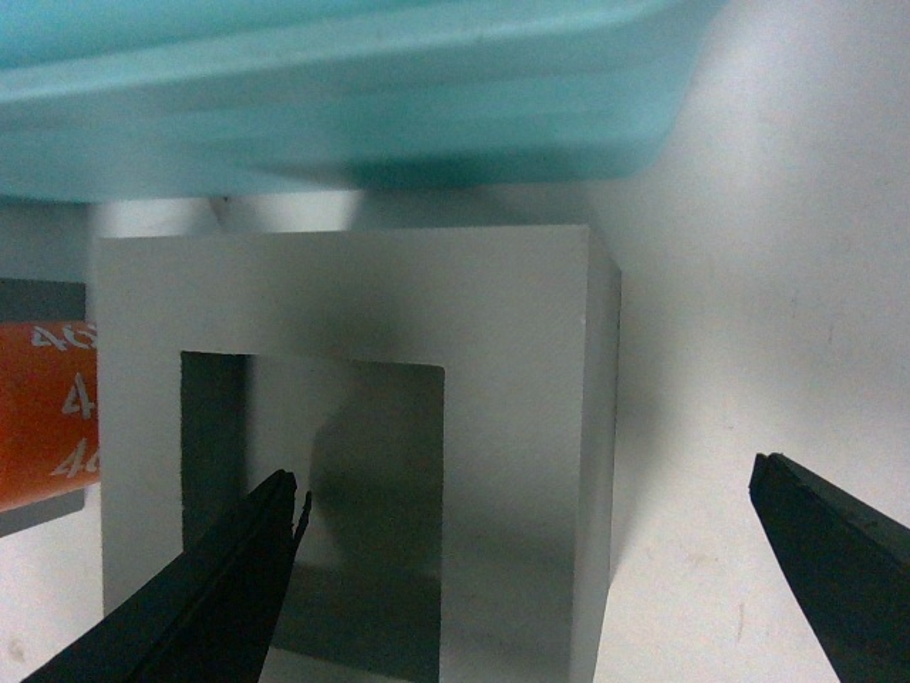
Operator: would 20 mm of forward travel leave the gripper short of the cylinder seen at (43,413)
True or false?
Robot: True.
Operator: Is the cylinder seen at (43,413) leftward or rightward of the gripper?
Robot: left
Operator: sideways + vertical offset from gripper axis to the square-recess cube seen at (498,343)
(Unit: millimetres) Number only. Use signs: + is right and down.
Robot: (-2, -29)
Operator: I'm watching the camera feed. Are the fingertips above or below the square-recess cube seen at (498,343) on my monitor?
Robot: Below.
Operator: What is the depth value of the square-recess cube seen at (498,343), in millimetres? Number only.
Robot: 83
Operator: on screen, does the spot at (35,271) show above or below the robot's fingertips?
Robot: Above.
